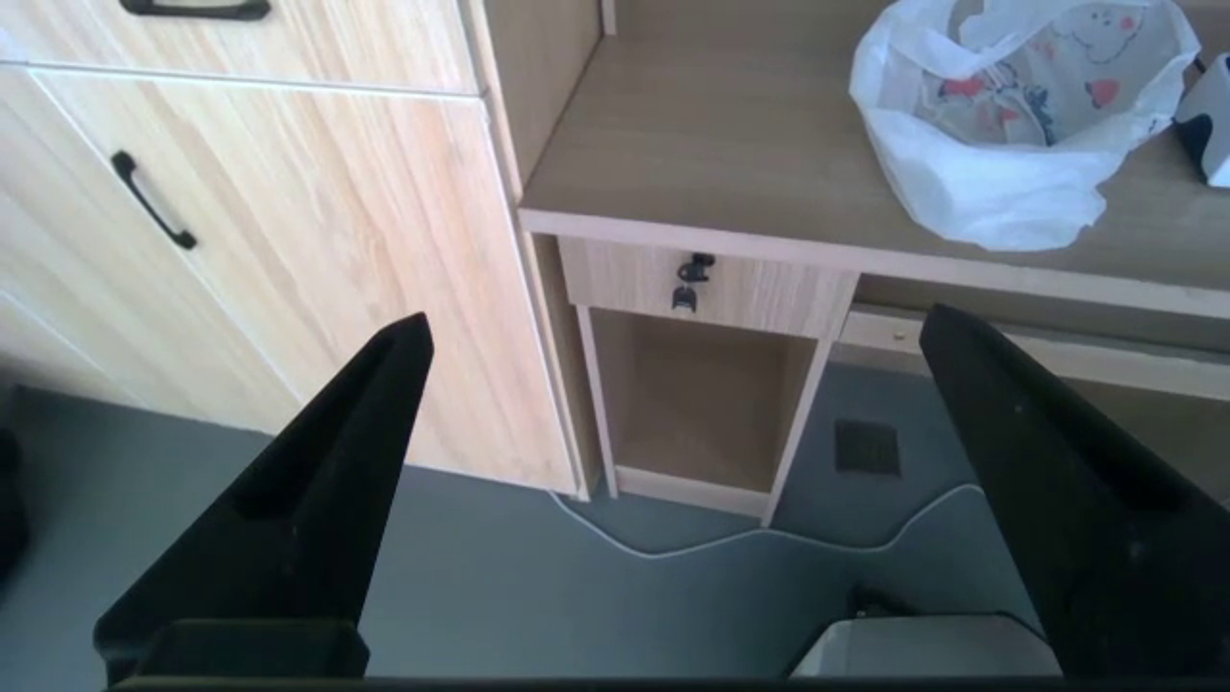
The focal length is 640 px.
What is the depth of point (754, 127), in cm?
64.3
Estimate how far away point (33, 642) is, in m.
1.023
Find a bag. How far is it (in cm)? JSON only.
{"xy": [1009, 114], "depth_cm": 62.9}
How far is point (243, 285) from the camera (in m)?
0.773
